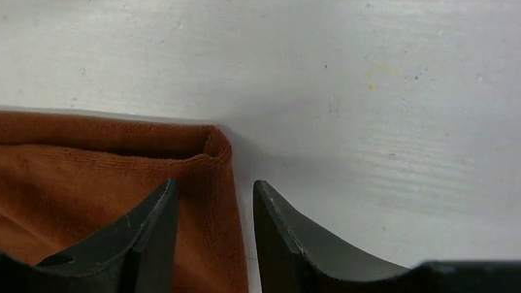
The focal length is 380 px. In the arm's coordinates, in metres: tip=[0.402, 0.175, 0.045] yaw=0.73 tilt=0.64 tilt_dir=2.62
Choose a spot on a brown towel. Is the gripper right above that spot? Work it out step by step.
Brown towel: at (21, 183)
Going straight down, the gripper lands at: (227, 170)
Gap right in the image ≈ -0.107 m
Gap up in the image ≈ -0.016 m
Image right, in the arm's axes = (cos(yaw), sin(yaw)) = (cos(0.73), sin(0.73)) = (0.745, 0.667)
Image up, in the arm's axes = (-sin(yaw), cos(yaw)) = (-0.667, 0.745)
Move = gap right × image right + gap up × image up = -0.107 × (0.745, 0.667) + (-0.016) × (-0.667, 0.745) = (-0.069, -0.083) m
Goal = tip + move = (0.402, 0.175) + (-0.069, -0.083) = (0.333, 0.092) m
Distance to move = √((-0.069)² + (-0.083)²) = 0.108 m
Lined up (within 0.02 m)? 0.108 ≥ 0.02, so no
